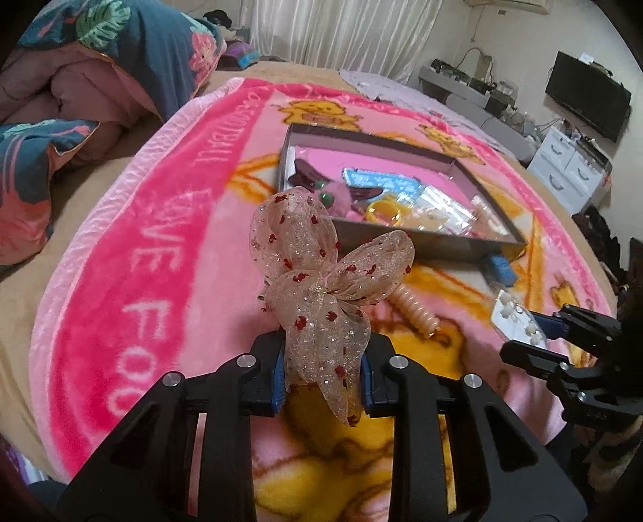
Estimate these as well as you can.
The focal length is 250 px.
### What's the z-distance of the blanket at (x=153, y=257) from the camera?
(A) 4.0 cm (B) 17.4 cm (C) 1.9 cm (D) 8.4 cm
(B) 17.4 cm

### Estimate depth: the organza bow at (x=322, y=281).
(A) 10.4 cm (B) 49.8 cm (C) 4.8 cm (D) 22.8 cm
(A) 10.4 cm

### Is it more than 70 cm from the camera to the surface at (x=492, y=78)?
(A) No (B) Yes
(B) Yes

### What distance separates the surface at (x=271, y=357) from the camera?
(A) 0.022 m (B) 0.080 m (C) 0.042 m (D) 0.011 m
(B) 0.080 m

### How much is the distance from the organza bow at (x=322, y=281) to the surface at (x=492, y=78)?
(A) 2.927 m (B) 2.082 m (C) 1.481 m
(A) 2.927 m

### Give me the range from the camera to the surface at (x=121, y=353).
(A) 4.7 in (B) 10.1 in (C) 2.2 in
(A) 4.7 in

